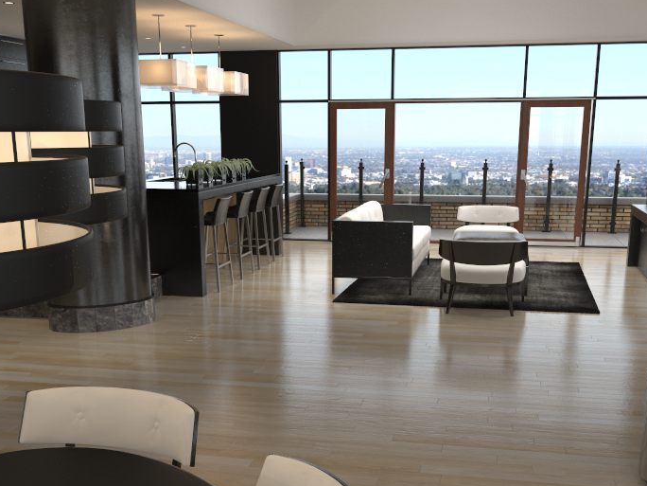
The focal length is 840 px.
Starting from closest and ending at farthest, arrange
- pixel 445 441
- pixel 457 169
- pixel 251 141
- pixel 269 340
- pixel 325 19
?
pixel 445 441 → pixel 269 340 → pixel 325 19 → pixel 251 141 → pixel 457 169

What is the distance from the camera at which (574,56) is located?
11809 mm

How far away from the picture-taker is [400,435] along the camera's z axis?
4.49 m

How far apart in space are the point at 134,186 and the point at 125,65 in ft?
3.08

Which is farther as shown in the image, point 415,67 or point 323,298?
point 415,67

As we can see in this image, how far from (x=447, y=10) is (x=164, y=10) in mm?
4428

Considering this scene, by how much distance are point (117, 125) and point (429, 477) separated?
2.59 metres

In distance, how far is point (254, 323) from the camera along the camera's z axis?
285 inches

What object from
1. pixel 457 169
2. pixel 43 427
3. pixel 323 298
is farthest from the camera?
pixel 457 169

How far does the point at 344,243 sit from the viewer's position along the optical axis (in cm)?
847

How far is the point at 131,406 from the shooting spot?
2.63 metres

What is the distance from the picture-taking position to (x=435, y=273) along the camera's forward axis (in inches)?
383

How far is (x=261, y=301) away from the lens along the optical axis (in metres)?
8.19

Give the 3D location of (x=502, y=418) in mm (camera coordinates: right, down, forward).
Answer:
(1042, 1010, 4764)

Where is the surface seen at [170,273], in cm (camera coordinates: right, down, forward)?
(-154, 31, 847)

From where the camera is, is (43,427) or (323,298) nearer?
(43,427)

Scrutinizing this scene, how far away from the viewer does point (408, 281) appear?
30.2 ft

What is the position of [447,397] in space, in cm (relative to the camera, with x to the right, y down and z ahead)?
(78, 96, 516)

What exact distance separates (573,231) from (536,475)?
8532 millimetres

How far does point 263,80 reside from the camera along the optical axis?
1265cm

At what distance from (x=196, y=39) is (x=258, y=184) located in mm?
2174

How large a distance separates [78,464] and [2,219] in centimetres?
137

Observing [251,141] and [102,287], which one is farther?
[251,141]
